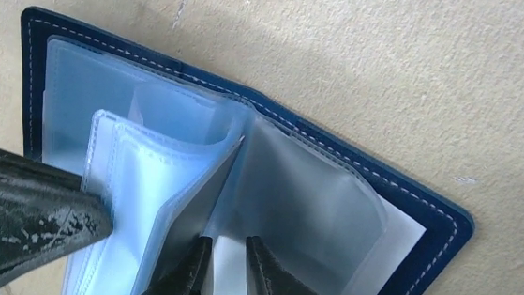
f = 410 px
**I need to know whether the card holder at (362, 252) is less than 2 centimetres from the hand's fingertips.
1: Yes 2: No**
2

